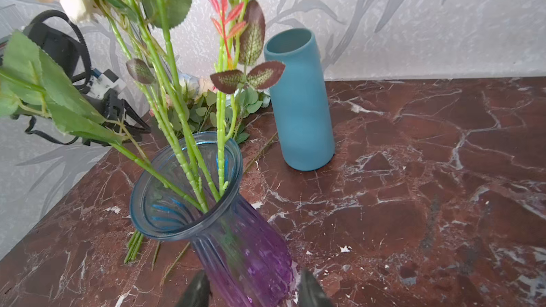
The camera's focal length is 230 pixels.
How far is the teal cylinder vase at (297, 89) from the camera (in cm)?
35.8
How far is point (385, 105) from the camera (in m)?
0.482
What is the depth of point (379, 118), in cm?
46.5
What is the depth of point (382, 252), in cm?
31.0
